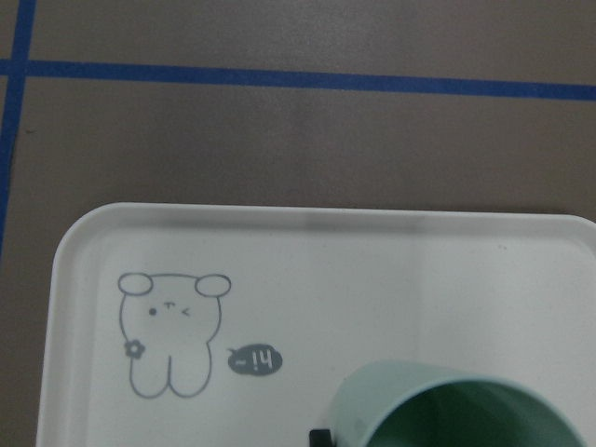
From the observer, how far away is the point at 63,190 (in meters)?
0.240

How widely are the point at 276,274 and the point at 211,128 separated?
0.092m

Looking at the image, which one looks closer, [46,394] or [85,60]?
[46,394]

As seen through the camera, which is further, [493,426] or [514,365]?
[514,365]

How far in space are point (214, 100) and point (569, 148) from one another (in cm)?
21.4

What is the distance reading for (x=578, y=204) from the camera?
0.829 ft

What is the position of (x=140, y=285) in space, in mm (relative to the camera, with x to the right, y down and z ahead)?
(-85, 34, 231)

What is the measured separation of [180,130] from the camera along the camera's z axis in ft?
0.813

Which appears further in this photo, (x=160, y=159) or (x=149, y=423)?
(x=160, y=159)

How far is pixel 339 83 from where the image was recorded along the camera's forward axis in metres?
0.257

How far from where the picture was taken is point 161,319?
22.9 cm

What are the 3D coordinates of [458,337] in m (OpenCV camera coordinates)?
(0.088, 0.063, 0.235)

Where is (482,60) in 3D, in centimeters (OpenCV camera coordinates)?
(11.3, -9.9, 26.3)

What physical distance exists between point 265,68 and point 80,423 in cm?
21.8

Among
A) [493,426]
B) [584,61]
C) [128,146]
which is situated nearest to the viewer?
[493,426]

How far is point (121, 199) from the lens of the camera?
24.1cm

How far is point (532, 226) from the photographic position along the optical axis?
9.64 inches

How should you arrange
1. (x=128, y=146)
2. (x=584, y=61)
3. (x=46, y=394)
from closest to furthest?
(x=46, y=394), (x=128, y=146), (x=584, y=61)

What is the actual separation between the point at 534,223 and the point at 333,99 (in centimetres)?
13.6

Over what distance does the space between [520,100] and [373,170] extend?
102 mm

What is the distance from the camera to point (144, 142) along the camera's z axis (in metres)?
0.246

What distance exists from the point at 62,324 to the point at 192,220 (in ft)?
0.280

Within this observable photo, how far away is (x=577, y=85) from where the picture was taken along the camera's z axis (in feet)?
0.865
